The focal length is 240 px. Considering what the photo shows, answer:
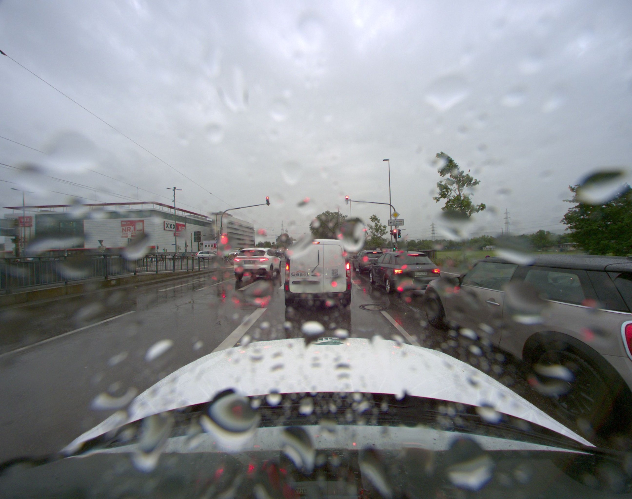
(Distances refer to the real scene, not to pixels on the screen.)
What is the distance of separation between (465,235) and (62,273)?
20485 millimetres

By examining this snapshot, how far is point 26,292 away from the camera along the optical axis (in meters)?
6.71

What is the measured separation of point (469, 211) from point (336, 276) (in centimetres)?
1428

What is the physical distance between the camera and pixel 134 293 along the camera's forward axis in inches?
414

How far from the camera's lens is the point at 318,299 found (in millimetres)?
5761

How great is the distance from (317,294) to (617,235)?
4006cm

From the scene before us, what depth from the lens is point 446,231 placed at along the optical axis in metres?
21.6

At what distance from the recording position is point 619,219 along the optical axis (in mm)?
29701

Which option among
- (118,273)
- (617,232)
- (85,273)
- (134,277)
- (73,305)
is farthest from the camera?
(617,232)

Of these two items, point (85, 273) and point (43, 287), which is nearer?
point (43, 287)

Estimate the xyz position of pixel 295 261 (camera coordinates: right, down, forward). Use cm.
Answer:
(-63, 33, 593)

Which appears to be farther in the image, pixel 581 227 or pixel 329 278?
pixel 581 227

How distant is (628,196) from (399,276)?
37.8 meters

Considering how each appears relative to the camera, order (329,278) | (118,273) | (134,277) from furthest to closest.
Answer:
(134,277), (118,273), (329,278)

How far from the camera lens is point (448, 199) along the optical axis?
1701 cm

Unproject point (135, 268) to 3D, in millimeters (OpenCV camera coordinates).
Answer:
(-8451, 939, 10795)

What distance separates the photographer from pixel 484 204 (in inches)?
595

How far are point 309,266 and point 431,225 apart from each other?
64.1ft

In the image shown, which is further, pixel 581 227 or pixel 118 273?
pixel 581 227

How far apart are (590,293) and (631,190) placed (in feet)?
139

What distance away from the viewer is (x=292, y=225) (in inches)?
232

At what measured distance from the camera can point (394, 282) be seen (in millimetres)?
7455

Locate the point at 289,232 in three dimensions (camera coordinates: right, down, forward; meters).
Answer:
(-0.79, -0.38, 5.91)
